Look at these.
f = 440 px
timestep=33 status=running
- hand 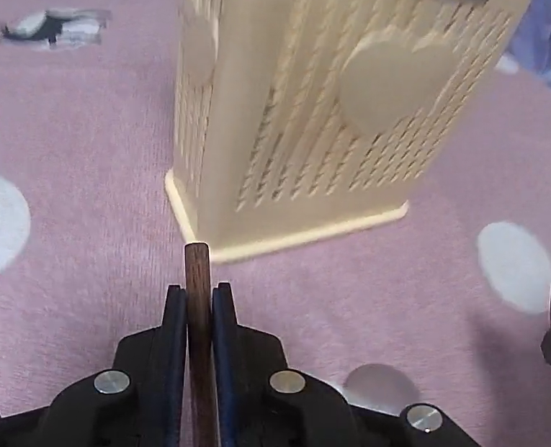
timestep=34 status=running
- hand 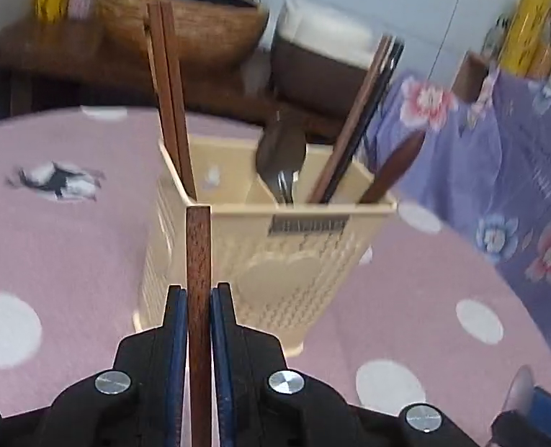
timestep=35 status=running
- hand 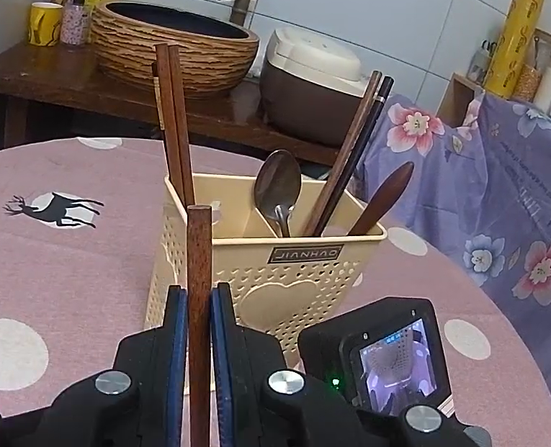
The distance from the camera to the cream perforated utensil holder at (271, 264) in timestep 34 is 0.257 metres.
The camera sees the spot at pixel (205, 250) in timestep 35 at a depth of 0.115 metres.
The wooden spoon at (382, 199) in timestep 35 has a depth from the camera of 0.295 metres.
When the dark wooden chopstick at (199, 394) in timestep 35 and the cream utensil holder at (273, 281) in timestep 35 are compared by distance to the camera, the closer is the dark wooden chopstick.
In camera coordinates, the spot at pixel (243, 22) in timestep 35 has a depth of 1.089 metres.
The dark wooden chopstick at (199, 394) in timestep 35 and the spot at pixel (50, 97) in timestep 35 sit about 0.795 metres from each other.
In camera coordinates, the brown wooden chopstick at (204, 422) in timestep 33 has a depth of 0.113 metres.
